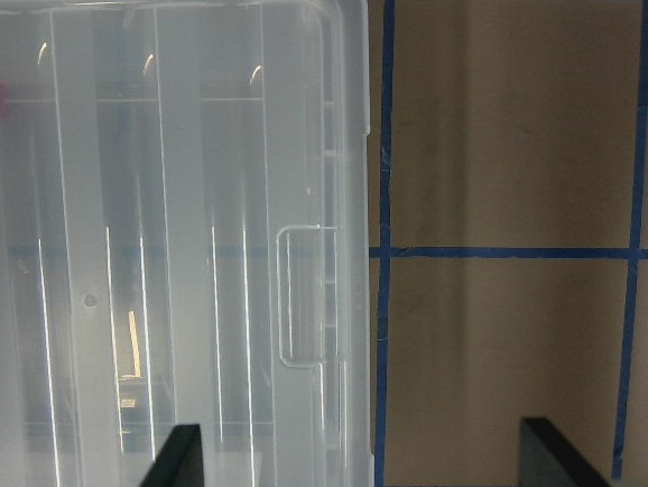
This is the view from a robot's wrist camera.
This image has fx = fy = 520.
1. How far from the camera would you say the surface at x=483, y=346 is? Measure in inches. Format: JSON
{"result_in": 19.7}
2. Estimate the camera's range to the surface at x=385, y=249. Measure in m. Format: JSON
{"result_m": 0.490}
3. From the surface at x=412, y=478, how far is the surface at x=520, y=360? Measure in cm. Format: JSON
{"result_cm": 15.7}
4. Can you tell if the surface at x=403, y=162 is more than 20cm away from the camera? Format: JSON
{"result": true}
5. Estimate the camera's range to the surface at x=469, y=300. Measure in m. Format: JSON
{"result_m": 0.496}
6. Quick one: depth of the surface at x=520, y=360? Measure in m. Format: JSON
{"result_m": 0.502}
